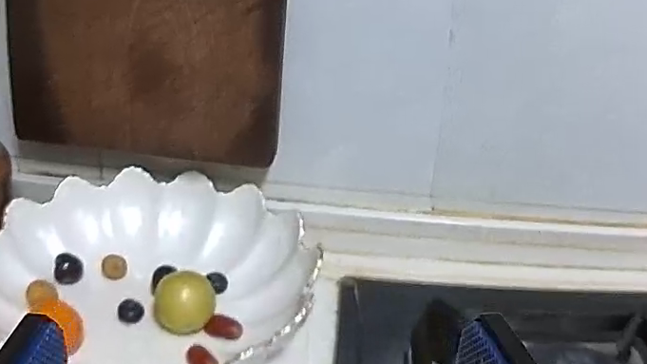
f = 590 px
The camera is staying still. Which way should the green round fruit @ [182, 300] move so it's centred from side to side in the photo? right
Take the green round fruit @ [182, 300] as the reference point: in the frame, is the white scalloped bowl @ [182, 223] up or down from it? up
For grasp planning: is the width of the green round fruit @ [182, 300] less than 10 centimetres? yes
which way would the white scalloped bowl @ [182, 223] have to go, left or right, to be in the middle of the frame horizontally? right
